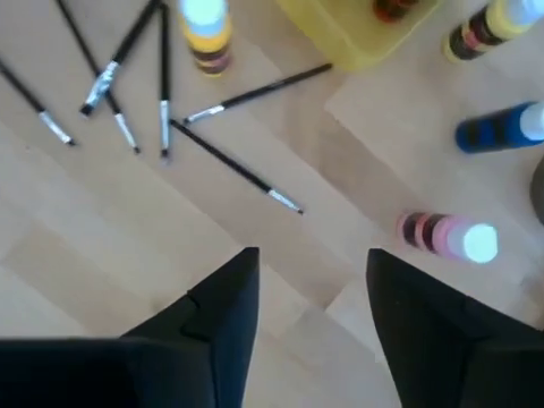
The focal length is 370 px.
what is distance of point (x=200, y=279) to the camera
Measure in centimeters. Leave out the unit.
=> 32.9
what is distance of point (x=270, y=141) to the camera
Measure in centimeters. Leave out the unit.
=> 32.8
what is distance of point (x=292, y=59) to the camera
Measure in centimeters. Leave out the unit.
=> 32.6
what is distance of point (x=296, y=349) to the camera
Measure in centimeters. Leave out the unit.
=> 33.9
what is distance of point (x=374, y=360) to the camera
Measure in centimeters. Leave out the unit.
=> 34.5
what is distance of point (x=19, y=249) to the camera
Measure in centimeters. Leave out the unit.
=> 31.5
